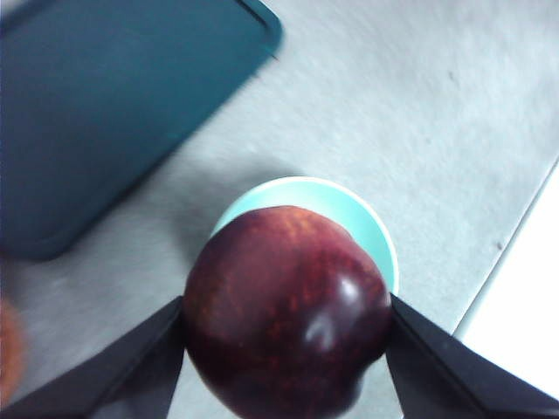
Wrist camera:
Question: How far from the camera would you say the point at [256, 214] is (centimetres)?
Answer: Depth: 11.8 centimetres.

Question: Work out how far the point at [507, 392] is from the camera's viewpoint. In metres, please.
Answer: It's 0.071 metres away.

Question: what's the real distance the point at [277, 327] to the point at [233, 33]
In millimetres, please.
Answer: 296 millimetres or so.

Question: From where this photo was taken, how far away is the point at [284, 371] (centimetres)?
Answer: Roughly 9.6 centimetres.

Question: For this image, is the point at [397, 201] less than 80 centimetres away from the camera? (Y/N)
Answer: Y

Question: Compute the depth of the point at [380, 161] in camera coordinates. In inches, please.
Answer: The camera is 13.1 inches from the point at [380, 161].

